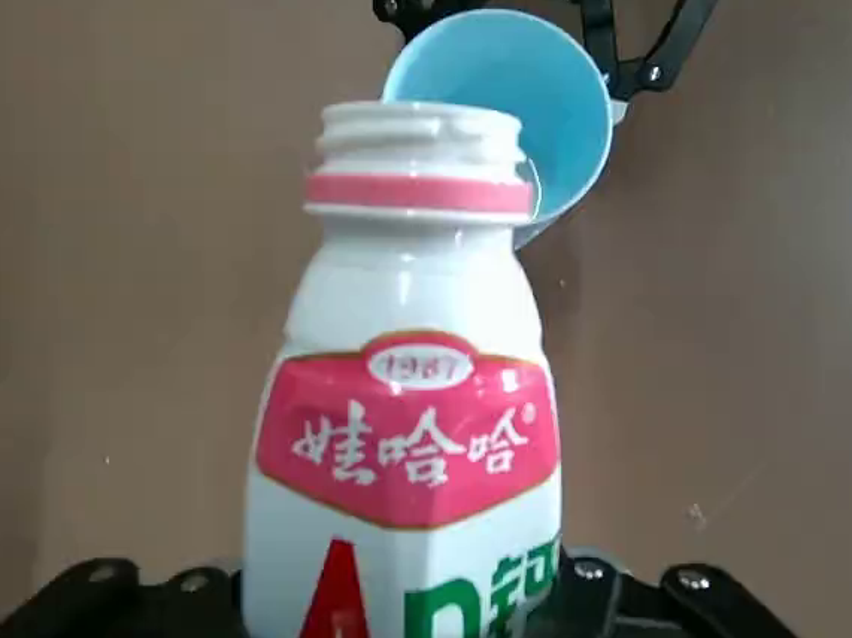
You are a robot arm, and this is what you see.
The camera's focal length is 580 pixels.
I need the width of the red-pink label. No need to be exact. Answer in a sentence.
The breadth of the red-pink label is about 0.03 m.
